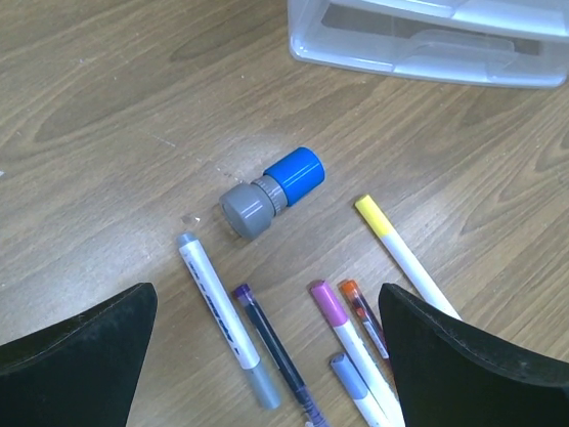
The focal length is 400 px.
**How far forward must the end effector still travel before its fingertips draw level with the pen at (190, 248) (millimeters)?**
71

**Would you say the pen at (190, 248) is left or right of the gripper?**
left

